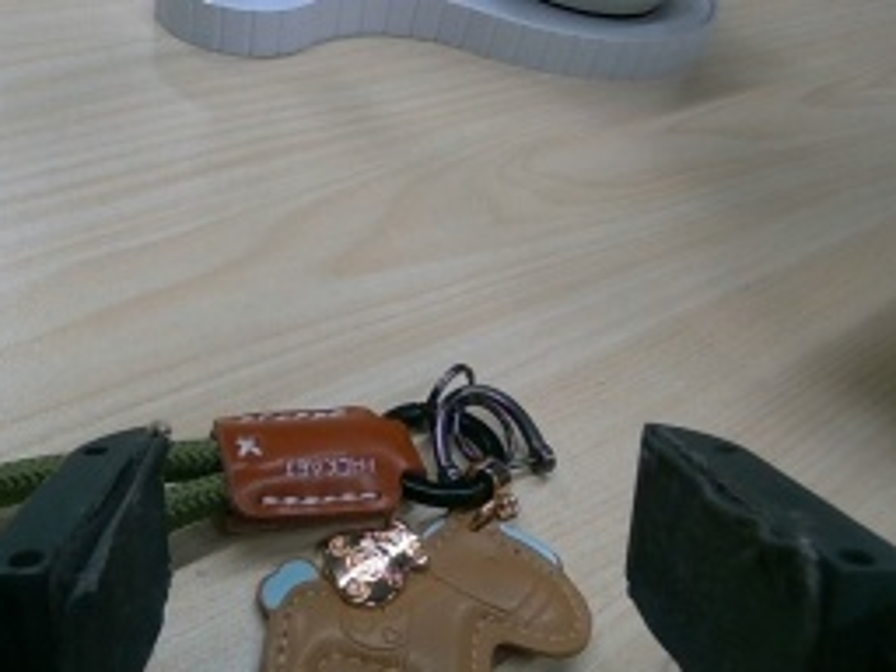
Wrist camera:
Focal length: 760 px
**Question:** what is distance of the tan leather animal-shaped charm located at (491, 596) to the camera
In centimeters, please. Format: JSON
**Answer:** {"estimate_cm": 13.3}

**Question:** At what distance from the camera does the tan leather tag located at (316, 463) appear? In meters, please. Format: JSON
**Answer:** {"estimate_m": 0.138}

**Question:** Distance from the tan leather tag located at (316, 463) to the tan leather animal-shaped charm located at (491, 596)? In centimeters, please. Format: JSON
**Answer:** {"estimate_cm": 3.9}

